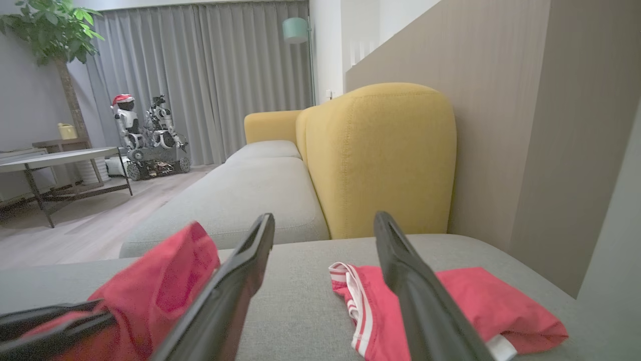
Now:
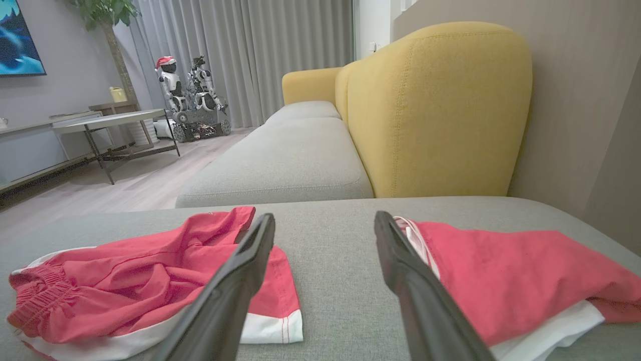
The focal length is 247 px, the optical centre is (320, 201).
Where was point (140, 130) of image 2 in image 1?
[89, 167]
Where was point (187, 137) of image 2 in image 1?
[142, 175]
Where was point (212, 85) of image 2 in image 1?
[171, 124]
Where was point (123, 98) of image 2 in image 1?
[72, 135]
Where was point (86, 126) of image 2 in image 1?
[26, 165]
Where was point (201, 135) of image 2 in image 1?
[158, 173]
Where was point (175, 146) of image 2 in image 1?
[127, 185]
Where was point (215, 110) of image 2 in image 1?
[174, 148]
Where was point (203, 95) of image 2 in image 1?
[162, 133]
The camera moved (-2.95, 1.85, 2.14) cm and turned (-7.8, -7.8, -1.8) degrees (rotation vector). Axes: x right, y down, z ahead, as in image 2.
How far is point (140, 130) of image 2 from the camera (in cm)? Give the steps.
Same point in image 1: (89, 167)
Lens distortion: too large to triangulate
Depth ≈ 294.3 cm
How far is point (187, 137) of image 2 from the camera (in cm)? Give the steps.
Same point in image 1: (142, 175)
Lens distortion: small
Without the rotation = (142, 175) rotated by (7.8, 7.8, 1.8) degrees = (187, 139)
Disparity in y = 139 − 137 = 2 px, too small to triangulate
Depth ≈ 310.0 cm
